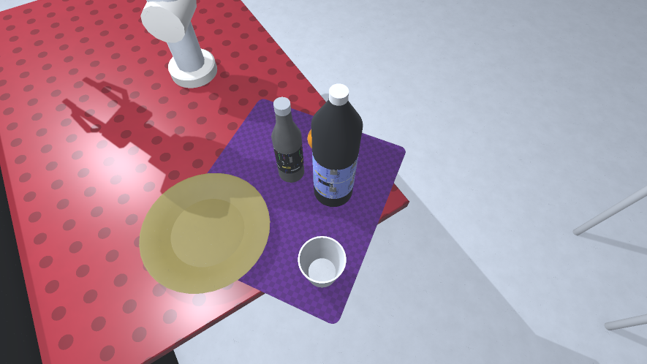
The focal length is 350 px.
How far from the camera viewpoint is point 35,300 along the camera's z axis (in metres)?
0.68

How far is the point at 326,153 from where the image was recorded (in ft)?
1.99

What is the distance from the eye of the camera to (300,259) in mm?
643

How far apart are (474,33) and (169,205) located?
212.4 centimetres

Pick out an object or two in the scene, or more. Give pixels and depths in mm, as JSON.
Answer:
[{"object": "cup", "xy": [322, 260], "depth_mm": 717}, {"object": "plate", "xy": [204, 233], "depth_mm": 744}, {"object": "bottle", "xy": [287, 142], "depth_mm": 684}]

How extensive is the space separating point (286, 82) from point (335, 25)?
143.8cm

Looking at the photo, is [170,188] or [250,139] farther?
[250,139]

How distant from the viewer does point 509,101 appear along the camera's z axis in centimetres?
190.4

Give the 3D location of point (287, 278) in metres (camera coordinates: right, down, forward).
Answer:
(-0.071, 0.192, 0.702)

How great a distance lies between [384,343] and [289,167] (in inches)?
35.02

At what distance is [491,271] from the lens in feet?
4.74

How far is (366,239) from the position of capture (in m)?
0.74

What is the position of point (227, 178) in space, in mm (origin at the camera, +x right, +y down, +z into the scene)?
(-215, -7, 793)

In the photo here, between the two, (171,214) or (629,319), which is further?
(629,319)

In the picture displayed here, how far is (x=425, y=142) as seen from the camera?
5.789 ft

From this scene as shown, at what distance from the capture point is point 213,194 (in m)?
0.79

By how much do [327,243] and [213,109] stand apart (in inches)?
19.35
